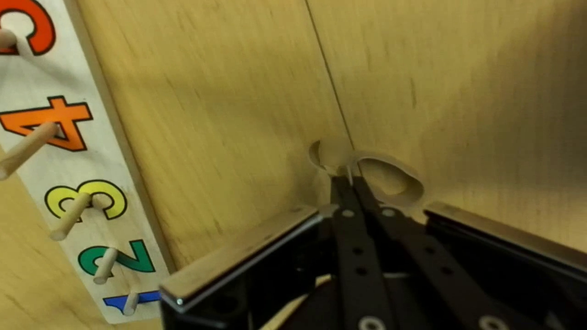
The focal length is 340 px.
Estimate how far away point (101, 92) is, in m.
0.157
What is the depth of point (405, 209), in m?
0.218
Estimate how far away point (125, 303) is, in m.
0.219
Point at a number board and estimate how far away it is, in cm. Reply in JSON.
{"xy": [91, 167], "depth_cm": 17.4}
